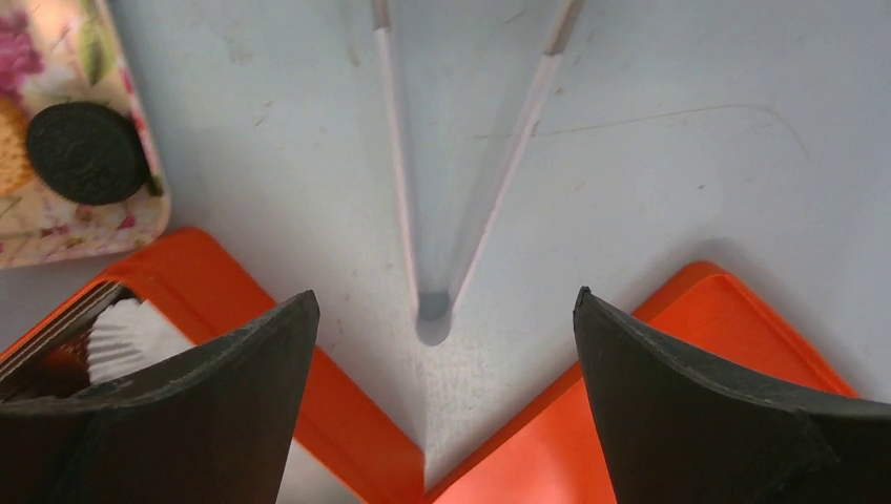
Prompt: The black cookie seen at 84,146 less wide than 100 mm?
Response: yes

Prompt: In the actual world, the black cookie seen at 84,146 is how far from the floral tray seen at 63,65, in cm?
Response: 3.6 cm

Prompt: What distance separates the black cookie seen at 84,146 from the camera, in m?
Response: 0.197 m

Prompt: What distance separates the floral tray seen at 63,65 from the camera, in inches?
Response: 7.7 in

